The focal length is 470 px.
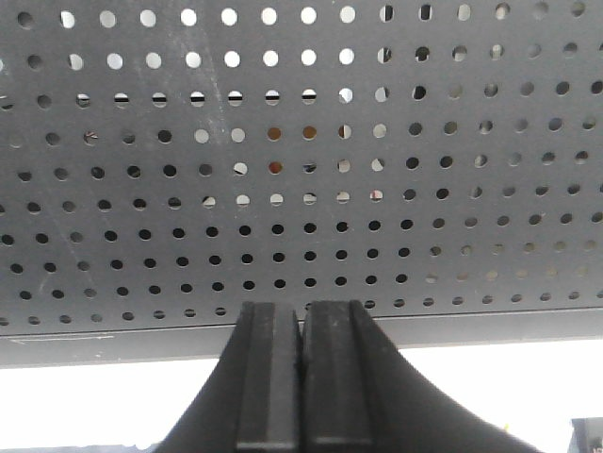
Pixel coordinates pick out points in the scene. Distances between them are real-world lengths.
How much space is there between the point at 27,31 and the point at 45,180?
0.063m

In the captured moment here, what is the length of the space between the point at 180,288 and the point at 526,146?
18.1cm

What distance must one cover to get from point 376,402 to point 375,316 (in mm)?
188

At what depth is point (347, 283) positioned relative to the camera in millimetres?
242

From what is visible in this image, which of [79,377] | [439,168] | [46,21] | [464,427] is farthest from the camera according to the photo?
[79,377]

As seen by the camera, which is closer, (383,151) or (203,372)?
(383,151)

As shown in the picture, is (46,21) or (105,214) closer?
(46,21)

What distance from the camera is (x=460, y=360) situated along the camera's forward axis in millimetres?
255

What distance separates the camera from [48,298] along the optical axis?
24.1 cm

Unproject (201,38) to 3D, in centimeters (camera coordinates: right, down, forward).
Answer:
(-4.0, -7.1, 19.1)

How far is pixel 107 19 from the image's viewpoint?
18.6 cm

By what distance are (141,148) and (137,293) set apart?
0.079 metres

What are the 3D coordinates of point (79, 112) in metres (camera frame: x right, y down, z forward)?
(-0.094, -0.042, 0.201)

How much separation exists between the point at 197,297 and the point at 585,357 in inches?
8.36

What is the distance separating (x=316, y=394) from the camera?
0.253 ft

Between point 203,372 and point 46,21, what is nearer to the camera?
point 46,21

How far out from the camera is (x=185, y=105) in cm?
20.2

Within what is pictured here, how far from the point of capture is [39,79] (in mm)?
195

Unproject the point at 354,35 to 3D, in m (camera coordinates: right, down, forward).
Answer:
(0.022, -0.072, 0.191)

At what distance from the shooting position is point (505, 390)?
25.4cm

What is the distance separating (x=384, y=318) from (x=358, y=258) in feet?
0.141

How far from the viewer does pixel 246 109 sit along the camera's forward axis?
0.204 metres

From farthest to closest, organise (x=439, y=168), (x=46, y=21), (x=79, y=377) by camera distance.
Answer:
(x=79, y=377)
(x=439, y=168)
(x=46, y=21)
